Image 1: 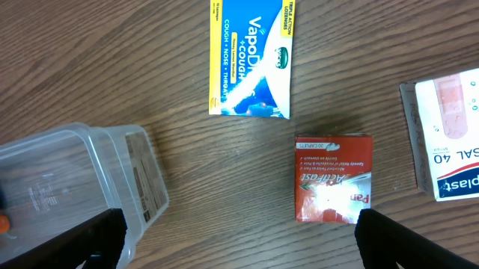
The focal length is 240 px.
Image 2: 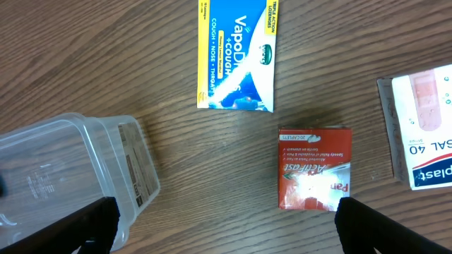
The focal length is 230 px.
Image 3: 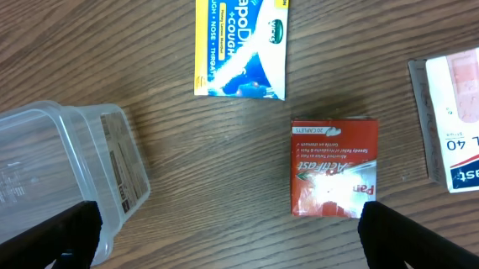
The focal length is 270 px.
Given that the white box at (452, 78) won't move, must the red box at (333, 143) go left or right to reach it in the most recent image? right
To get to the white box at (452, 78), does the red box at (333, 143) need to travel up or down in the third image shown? up
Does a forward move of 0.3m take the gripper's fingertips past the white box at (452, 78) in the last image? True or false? true
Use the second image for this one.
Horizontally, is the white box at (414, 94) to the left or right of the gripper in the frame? right
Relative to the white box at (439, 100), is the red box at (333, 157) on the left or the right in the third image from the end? left
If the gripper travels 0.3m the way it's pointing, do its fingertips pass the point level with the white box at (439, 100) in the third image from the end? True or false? true
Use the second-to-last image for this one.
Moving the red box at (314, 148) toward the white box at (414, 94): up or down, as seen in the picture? up
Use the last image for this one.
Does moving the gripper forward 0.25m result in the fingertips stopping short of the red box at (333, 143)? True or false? false
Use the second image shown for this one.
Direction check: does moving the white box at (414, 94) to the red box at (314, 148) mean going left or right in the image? left
